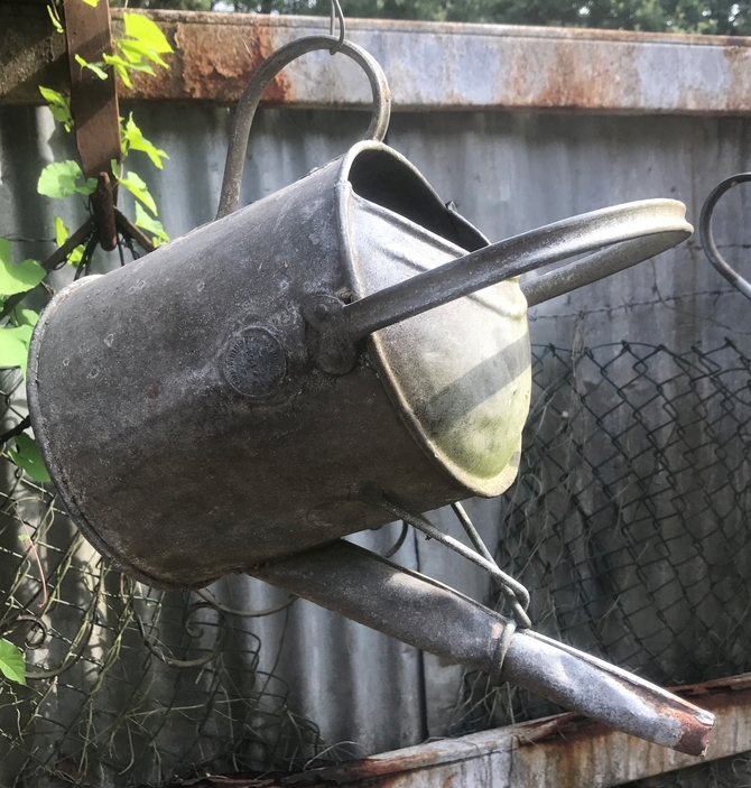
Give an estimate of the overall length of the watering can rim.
0.22 m
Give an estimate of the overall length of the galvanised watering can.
0.47 m
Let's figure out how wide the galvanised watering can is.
0.28 m
